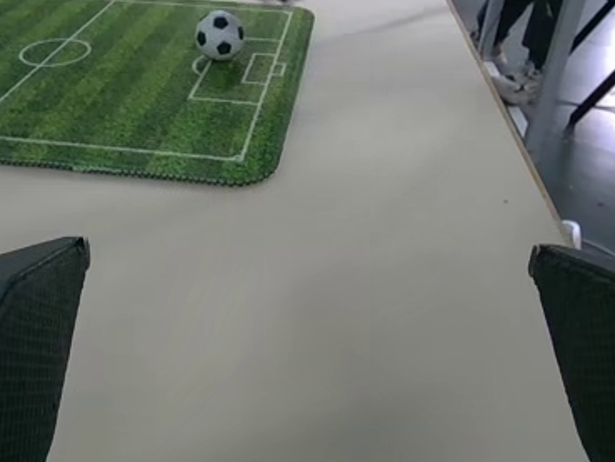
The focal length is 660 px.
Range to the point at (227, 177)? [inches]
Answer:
9.2 inches.
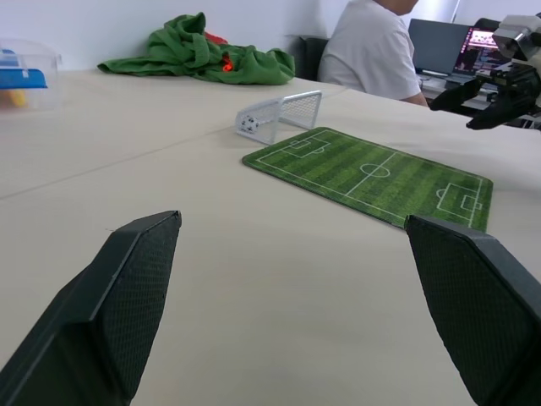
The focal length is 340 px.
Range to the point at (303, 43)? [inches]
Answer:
42.2 inches.
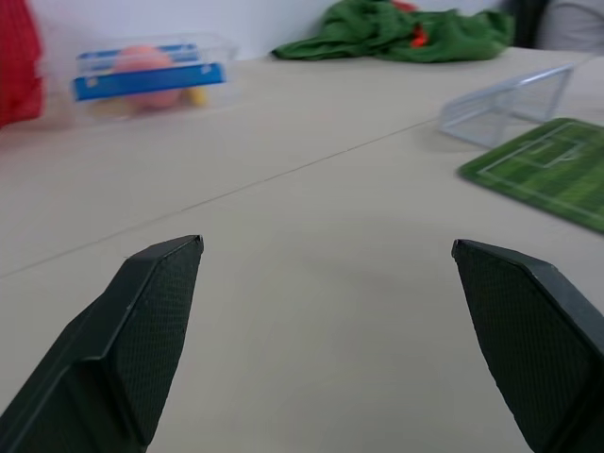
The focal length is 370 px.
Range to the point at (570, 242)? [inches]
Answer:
9.0 inches.
